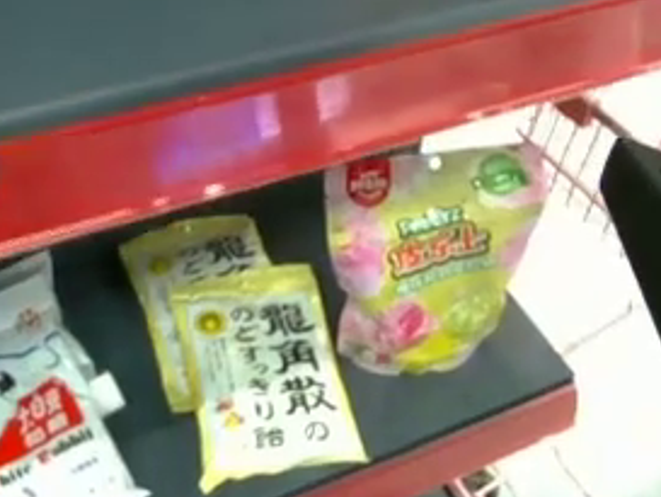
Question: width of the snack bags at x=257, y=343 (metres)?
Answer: 0.116 metres

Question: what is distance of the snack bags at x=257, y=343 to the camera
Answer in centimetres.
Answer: 67.9 centimetres

